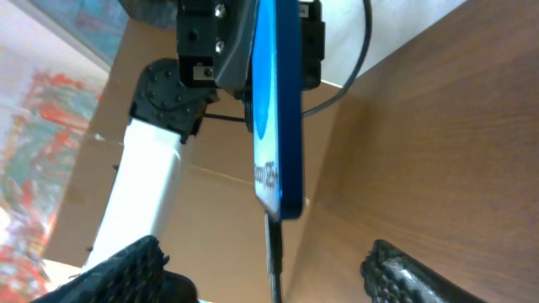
Seen from the wrist camera, the phone at (278, 124) sits off the gripper axis vertically, at 1.8 inches up.
